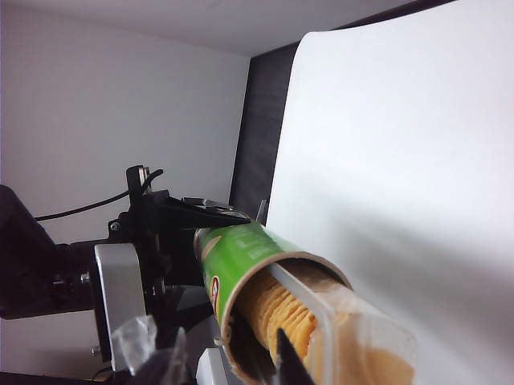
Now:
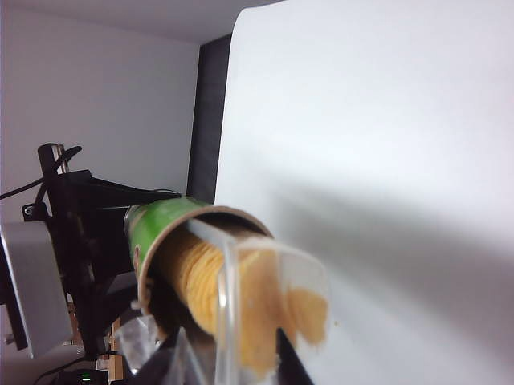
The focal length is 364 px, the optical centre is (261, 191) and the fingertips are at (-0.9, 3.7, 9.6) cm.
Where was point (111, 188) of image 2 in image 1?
[188, 210]
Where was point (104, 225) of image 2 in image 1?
[176, 242]
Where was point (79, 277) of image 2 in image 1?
[153, 291]
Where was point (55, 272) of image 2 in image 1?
[140, 293]
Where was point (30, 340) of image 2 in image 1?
[113, 353]
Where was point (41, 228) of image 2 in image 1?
[131, 251]
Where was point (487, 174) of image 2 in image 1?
out of view
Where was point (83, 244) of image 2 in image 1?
[158, 261]
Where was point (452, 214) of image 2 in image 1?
out of view
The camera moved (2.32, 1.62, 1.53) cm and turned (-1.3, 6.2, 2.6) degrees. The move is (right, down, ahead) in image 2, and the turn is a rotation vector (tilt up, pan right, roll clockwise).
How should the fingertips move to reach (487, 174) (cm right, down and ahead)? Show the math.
In image 1: out of view, so can't triangulate
Depth by eye ≈ 18.6 cm
Right of the camera = (x - centre x) · depth / focal length = (487 - 261) · 18.6 / 364 = 11.5 cm
Down from the camera = (y - centre y) · depth / focal length = (174 - 191) · 18.6 / 364 = -0.9 cm
Offset = (right, down, depth) - fingertips = (11.5, -0.9, 18.6) - (-0.9, 3.7, 9.6) = (12.4, -4.6, 9.0) cm
Between the fingers? no
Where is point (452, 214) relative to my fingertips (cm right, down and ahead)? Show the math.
In image 1: out of view, so can't triangulate
Depth by eye ≈ 20.3 cm
Right of the camera = (x - centre x) · depth / focal length = (452 - 261) · 20.3 / 364 = 10.7 cm
Down from the camera = (y - centre y) · depth / focal length = (214 - 191) · 20.3 / 364 = 1.3 cm
Offset = (right, down, depth) - fingertips = (10.7, 1.3, 20.3) - (-0.9, 3.7, 9.6) = (11.6, -2.4, 10.7) cm
Between the fingers? no
